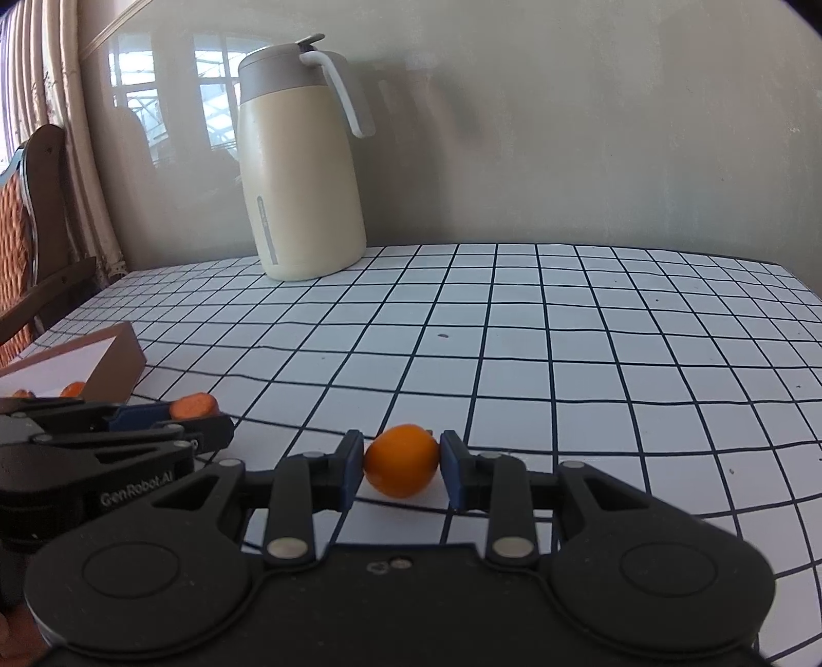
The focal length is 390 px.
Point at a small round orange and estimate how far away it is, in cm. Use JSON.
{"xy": [402, 460], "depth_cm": 13.4}
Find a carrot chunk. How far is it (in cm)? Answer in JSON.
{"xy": [193, 406], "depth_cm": 18.4}
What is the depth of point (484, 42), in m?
0.34
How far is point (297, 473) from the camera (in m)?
0.08
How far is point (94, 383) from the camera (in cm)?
21.6
